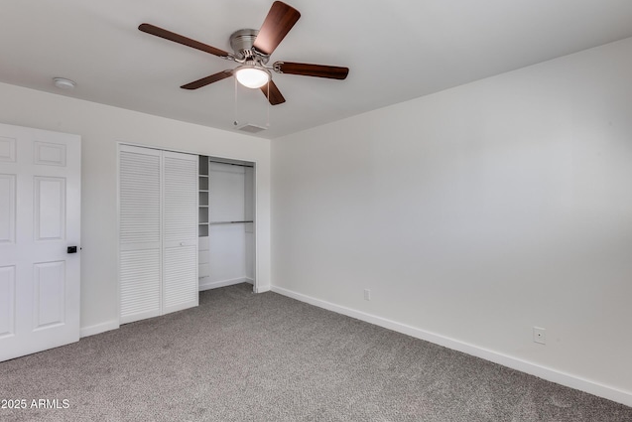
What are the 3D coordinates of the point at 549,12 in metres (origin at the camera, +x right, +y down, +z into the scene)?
(1.38, -1.17, 1.75)

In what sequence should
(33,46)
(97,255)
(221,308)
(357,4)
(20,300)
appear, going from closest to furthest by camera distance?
(357,4), (33,46), (20,300), (97,255), (221,308)

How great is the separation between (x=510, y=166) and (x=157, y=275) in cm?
401

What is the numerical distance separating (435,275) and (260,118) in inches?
108

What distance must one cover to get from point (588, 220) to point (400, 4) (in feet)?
6.60

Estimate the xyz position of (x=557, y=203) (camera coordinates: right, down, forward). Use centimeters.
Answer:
(185, -6, 227)

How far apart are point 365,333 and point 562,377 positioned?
63.9 inches

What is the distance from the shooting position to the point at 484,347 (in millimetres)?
2617

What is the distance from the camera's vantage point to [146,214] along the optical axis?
11.9ft

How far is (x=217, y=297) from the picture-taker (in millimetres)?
4447

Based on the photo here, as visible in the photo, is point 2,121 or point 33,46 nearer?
point 33,46

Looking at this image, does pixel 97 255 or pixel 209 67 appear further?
pixel 97 255

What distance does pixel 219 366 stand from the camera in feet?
8.15

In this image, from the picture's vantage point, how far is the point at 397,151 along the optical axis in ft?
10.6

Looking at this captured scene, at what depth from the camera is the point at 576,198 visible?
220 cm

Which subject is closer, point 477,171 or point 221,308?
point 477,171

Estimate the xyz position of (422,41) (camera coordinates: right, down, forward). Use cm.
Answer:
(73, -117, 205)

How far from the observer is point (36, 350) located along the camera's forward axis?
273cm

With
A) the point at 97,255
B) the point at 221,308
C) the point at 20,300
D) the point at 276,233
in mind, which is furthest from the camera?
the point at 276,233

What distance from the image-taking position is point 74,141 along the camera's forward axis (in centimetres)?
295

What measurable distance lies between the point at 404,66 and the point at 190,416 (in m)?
2.95

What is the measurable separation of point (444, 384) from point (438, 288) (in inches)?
35.7

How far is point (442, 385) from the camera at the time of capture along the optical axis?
2.23m
